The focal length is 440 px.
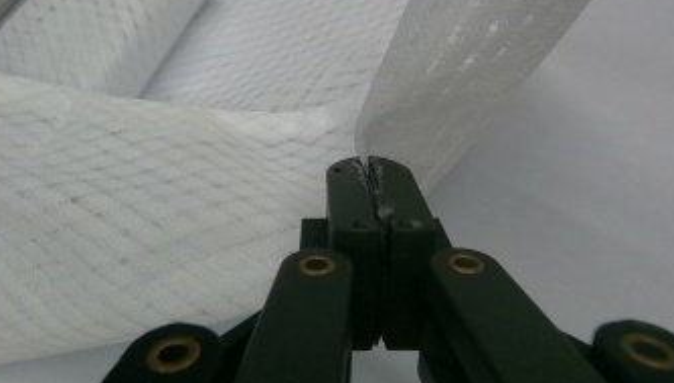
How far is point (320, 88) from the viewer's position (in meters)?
0.17

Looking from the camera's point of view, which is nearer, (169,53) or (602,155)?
(602,155)

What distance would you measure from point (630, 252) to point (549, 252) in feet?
0.07

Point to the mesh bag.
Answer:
(112,213)

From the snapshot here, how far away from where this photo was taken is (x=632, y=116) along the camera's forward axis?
5.87 inches

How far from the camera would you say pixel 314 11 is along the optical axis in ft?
0.64

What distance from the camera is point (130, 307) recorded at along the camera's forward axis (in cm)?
13.2

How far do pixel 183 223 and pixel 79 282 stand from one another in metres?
0.04

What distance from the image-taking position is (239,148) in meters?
0.16

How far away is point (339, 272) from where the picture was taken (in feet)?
0.23

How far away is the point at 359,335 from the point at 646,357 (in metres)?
0.04

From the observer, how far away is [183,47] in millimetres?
201

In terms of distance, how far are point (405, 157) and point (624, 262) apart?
0.07 meters

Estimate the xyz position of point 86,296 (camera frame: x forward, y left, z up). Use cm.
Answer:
(13.9, 7.9, -3.3)

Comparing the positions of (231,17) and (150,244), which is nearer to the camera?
(150,244)

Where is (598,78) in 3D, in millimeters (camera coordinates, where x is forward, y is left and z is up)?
(158, -95, 41)

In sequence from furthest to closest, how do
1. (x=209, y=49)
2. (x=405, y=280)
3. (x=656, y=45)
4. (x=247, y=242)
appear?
(x=209, y=49)
(x=656, y=45)
(x=247, y=242)
(x=405, y=280)

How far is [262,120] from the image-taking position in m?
0.16
